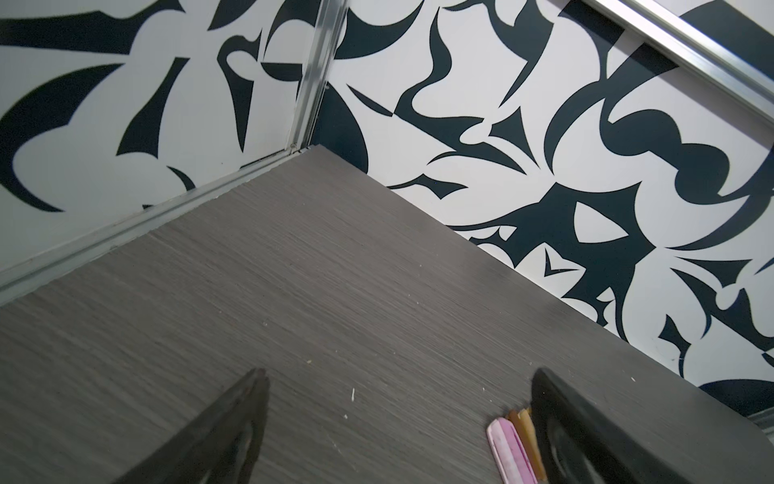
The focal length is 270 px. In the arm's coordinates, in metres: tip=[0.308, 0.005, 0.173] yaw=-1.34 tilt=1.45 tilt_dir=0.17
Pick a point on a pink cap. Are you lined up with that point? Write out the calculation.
Pink cap: pixel (509, 448)
Going straight down, the gripper lands: below the picture
Gap right in the picture ≈ 0.204 m
Gap up in the picture ≈ 0.058 m
Picture right, in the arm's axes = (cos(yaw), sin(yaw)) = (cos(-1.34), sin(-1.34)) = (0.229, -0.973)
Picture up, in the arm's axes = (-sin(yaw), cos(yaw)) = (0.973, 0.229)
Move = gap right * picture right + gap up * picture up = 0.204 * (0.229, -0.973) + 0.058 * (0.973, 0.229) = (0.103, -0.185) m
Goal = tip + move = (0.308, 0.005) + (0.103, -0.185) = (0.411, -0.180) m
Length of the move = sqrt(0.103^2 + (-0.185)^2) = 0.212 m
Lined up (within 0.02 m)? 0.212 >= 0.02, so no
